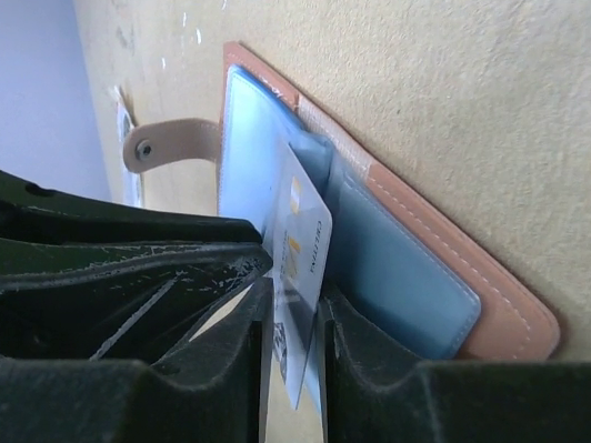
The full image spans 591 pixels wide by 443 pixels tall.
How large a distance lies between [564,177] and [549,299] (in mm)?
24

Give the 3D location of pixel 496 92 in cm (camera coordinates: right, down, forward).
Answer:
(3.9, -2.5, 8.5)

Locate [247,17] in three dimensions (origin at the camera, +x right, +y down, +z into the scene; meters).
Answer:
(-0.018, -0.078, 0.169)

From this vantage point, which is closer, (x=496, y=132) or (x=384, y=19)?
(x=496, y=132)

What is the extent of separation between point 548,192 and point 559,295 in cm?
2.0

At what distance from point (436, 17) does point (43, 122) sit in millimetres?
672

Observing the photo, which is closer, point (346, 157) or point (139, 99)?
point (346, 157)

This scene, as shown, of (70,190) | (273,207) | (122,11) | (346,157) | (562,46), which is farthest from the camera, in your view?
(70,190)

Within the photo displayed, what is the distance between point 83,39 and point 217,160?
480 millimetres

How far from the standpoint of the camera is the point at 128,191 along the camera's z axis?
475 millimetres

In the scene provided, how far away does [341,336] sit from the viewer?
3.60 inches

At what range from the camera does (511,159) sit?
8.4cm

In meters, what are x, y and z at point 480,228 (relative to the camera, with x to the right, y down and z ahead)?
(0.040, 0.001, 0.093)

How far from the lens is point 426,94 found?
0.10 meters

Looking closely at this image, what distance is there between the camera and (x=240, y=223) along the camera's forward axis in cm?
17.1

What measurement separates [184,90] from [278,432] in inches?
7.80

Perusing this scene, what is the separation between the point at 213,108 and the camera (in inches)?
8.56

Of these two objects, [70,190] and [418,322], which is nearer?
[418,322]

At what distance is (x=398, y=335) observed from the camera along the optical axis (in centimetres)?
11.6

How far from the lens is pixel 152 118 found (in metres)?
0.33

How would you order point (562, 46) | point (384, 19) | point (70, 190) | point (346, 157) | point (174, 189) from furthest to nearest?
point (70, 190), point (174, 189), point (346, 157), point (384, 19), point (562, 46)

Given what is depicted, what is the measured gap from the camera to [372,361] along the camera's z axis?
7.7 centimetres

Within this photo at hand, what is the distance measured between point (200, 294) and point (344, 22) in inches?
3.98
